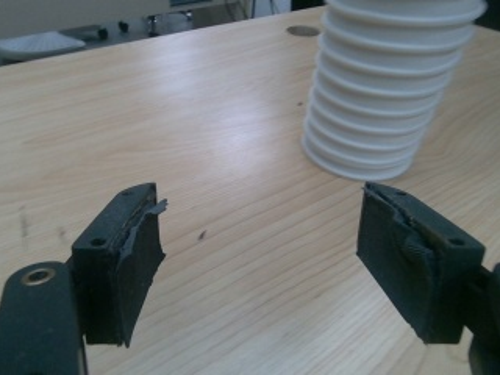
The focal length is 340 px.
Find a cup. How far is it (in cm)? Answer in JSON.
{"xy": [391, 41], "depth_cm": 18.5}
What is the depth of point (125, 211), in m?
0.08
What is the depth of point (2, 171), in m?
0.26
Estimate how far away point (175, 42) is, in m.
0.46
